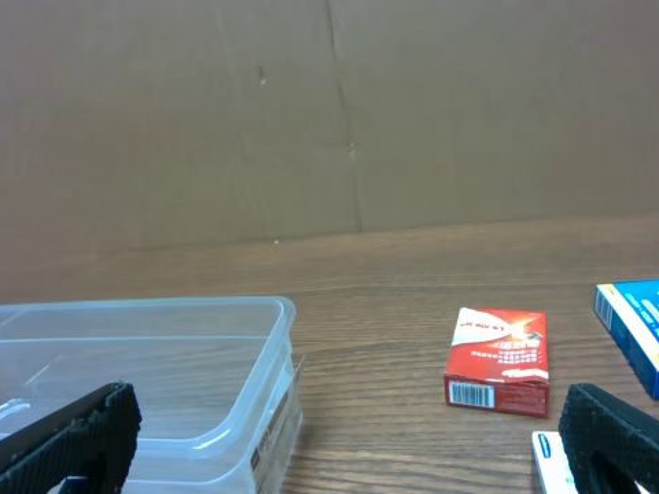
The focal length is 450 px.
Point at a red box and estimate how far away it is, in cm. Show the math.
Position in the image: (499, 361)
Opposite edges: (450, 356), (547, 365)
Size in pixels = √((547 − 450)² + (365 − 356)²) = 97 px
Physical size ≈ 6.7 cm
Distance from the camera = focal length × physical size ÷ size in pixels = 450 × 6.7 ÷ 97 = 31.1 cm
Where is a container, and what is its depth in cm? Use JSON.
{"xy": [199, 350], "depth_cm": 35.7}
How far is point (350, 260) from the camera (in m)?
0.57
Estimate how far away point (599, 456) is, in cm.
8.1
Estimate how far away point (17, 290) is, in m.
0.65
